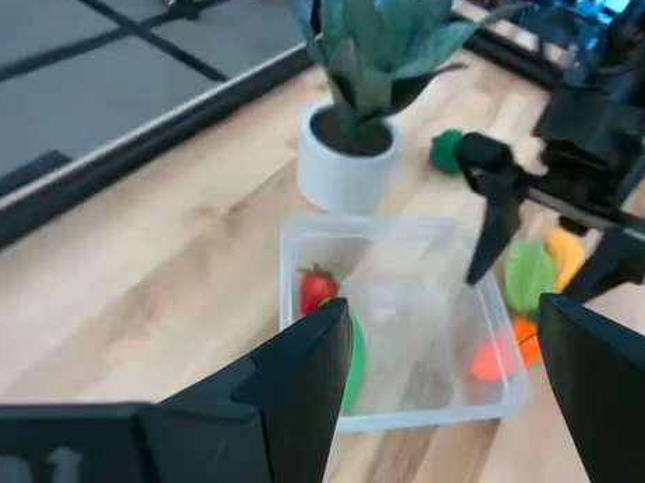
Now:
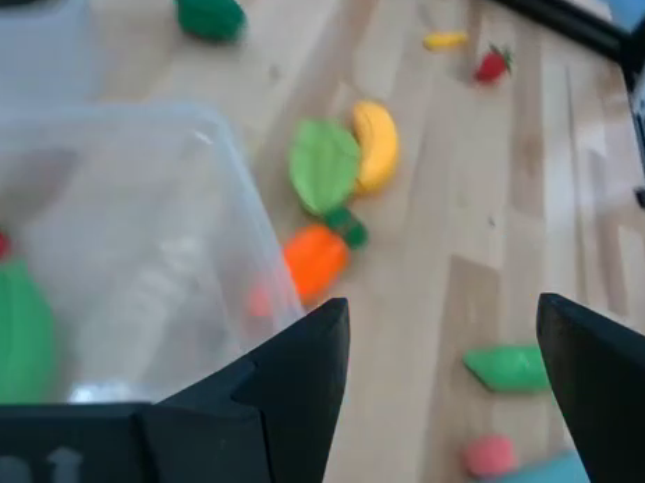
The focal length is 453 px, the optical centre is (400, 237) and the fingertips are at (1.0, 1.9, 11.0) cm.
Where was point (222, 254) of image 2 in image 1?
[456, 324]
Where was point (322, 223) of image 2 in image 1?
[524, 317]
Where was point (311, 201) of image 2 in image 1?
[516, 300]
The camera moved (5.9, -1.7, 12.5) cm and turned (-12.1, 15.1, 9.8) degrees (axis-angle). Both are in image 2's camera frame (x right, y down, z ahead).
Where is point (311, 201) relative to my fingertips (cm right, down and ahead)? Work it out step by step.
Same point in image 1: (516, 300)
Lens distortion: small
With the camera's turn undone = (516, 300) rotated by (12.1, -15.1, -9.8) degrees = (395, 193)
Parallax in x = 395 - 311 = 84 px
Pixels from centre = 395 - 400 = -5 px
Depth = (focal length * move right - pixels from centre * move ahead) / parallax = (453 * 5.9 - (-5) * 12.5) / 84 = (2672.7 - (-62.5)) / 84 = 2735.2 / 84 = 32.6 cm
Right of the camera = (x - centre x) * depth / focal length = (311 - 400) * 32.6 / 453 = -6.4 cm
Down from the camera = (y - centre y) * depth / focal length = (201 - 237) * 32.6 / 453 = -2.6 cm
From the fingertips = (right, down, depth) - fingertips = (-6.4, -2.6, 32.6) - (1.0, 1.9, 11.0) = (-7.4, -4.5, 21.6) cm
Between the fingers? no
